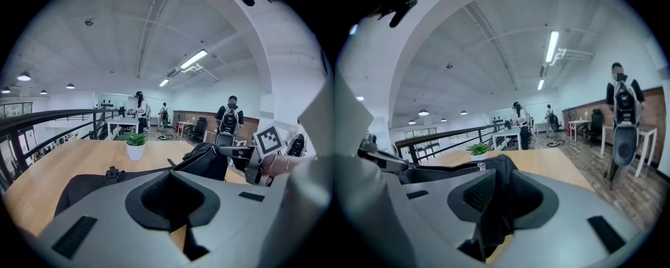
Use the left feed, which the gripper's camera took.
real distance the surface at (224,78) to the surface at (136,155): 3.8 m
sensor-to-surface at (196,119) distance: 3.8 m
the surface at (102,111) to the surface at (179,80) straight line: 4.1 m
